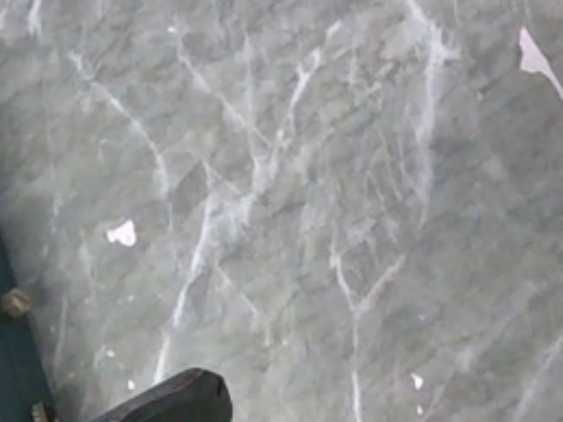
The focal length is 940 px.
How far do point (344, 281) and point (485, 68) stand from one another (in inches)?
4.03

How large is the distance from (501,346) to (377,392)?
4.8 cm

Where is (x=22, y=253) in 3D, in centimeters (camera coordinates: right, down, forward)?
(-10.1, 1.8, 41.2)

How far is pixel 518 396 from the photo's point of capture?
324 millimetres

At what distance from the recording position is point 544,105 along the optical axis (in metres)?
0.36

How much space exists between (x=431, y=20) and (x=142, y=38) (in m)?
0.13

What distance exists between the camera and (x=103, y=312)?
15.37 inches

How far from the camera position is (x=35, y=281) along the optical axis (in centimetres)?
40.5

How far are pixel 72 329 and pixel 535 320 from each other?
182 millimetres

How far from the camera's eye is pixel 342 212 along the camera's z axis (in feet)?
1.22

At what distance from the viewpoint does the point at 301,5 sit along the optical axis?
1.347ft

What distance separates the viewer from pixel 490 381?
0.33m

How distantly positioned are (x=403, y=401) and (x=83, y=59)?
20.7 centimetres

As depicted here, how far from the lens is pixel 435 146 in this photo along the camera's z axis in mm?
368

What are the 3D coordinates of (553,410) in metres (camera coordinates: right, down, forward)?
(0.095, 0.070, 0.318)

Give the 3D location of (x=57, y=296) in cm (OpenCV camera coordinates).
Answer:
(-8.5, 3.5, 39.9)

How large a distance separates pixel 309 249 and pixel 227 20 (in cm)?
11.2

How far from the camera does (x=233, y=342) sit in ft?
1.21
